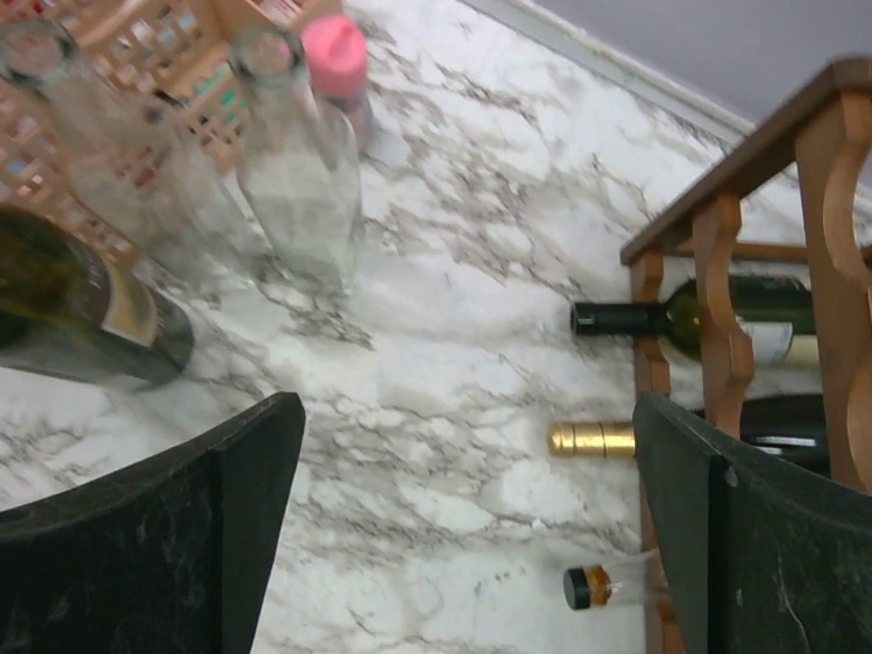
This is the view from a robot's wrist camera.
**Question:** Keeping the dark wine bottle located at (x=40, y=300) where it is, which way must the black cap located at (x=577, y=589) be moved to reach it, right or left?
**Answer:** left

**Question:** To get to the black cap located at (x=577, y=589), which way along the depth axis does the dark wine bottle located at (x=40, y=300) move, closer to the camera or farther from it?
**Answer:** farther

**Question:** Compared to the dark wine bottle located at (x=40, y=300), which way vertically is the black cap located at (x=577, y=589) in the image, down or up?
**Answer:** down

